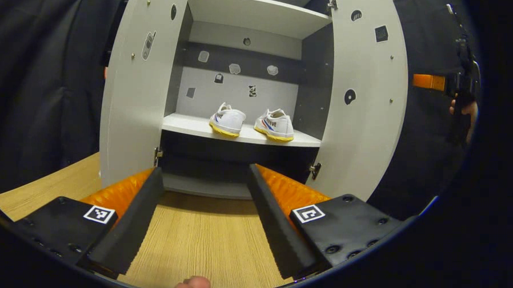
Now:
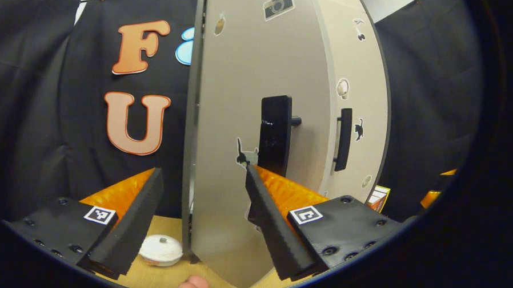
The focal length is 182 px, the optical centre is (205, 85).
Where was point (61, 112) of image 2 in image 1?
[67, 57]
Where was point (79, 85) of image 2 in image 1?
[86, 36]
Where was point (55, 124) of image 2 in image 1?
[60, 67]
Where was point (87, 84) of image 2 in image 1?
[93, 36]
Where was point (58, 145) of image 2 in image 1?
[59, 86]
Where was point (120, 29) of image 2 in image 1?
out of view
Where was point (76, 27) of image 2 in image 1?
out of view
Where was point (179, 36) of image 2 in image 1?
hidden
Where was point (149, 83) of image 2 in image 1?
hidden
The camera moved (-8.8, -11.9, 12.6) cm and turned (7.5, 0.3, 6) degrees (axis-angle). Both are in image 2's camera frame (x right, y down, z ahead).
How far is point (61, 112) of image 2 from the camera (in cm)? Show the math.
Same point in image 1: (67, 57)
Lens distortion: too large to triangulate
Estimated depth ~ 58.0 cm
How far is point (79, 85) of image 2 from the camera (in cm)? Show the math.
Same point in image 1: (86, 36)
Lens distortion: too large to triangulate
Estimated depth ~ 66.1 cm
